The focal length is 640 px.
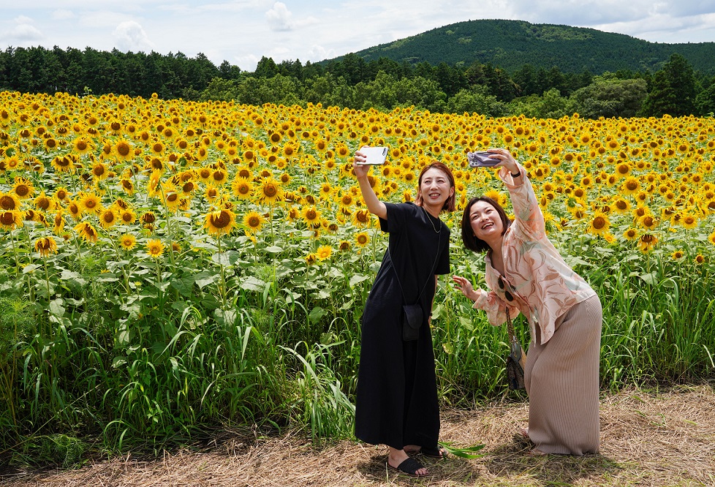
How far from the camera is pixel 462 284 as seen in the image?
11.7 feet

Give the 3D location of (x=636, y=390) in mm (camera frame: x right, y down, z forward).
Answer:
(1923, 1016, 4402)

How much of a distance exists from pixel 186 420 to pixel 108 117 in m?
5.73

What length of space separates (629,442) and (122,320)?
3019mm

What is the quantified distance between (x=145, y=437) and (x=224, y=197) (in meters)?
1.69

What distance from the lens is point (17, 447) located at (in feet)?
11.7

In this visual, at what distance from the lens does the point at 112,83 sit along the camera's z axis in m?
21.5

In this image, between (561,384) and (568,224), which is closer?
(561,384)

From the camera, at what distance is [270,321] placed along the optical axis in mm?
3898

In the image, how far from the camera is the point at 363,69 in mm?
29781

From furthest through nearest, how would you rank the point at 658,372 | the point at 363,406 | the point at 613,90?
the point at 613,90
the point at 658,372
the point at 363,406

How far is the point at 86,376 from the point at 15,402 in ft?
1.28

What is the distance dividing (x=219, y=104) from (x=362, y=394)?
9805 millimetres

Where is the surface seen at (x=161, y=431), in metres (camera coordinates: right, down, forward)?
(-1.12, 1.07, 3.66)

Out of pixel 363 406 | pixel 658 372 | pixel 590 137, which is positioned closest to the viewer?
pixel 363 406

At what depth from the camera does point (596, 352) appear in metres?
3.47

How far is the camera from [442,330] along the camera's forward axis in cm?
431

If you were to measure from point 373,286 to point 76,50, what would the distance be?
2186cm

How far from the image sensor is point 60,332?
3.68m

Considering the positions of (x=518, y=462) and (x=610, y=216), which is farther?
(x=610, y=216)

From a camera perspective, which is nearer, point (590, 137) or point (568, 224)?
point (568, 224)

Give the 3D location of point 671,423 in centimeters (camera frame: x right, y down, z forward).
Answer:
(195, 112, 397)

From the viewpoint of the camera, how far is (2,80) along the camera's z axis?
19609mm
